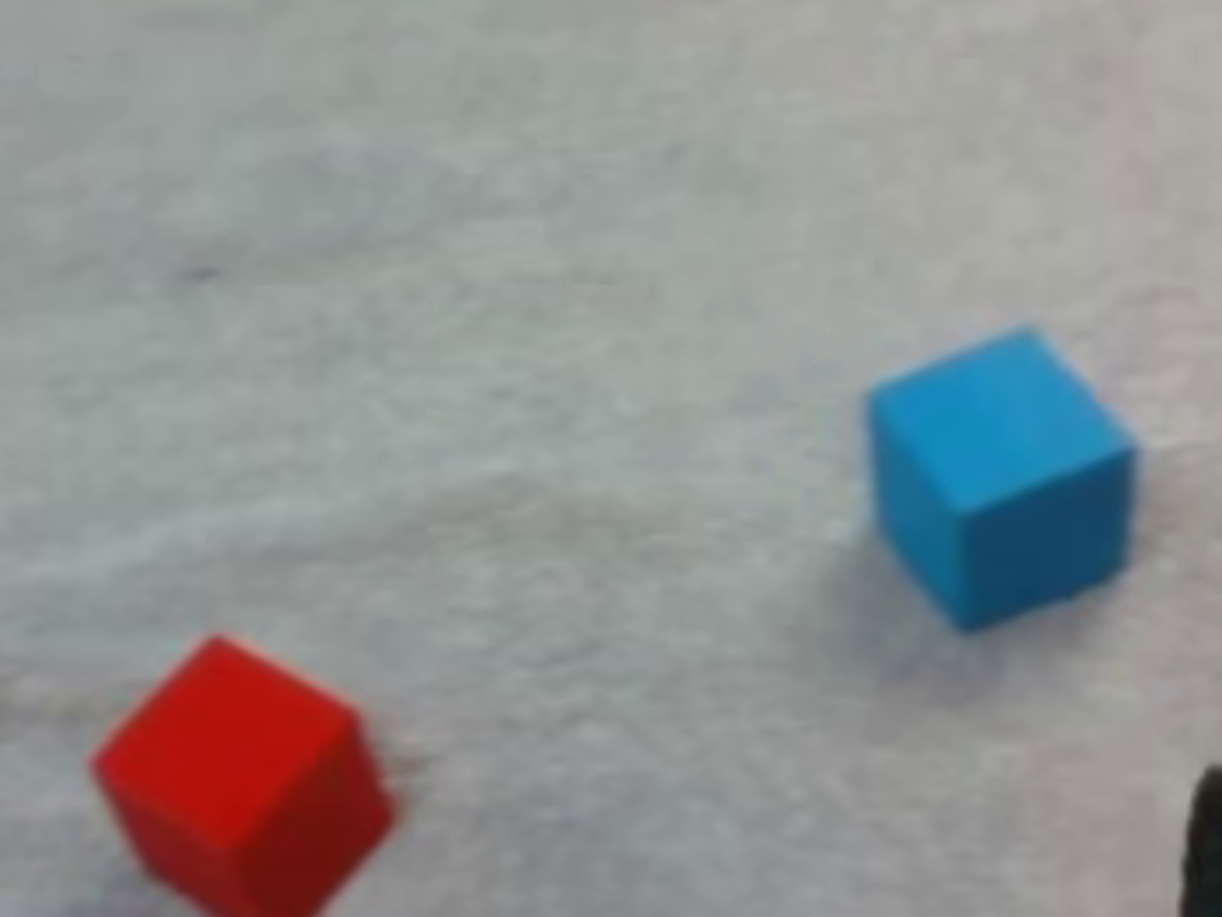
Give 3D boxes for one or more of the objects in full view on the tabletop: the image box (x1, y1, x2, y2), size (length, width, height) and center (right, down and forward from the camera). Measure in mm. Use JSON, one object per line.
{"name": "blue cube", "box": [868, 330, 1139, 632], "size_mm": [40, 38, 39], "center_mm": [75, 8, 427]}

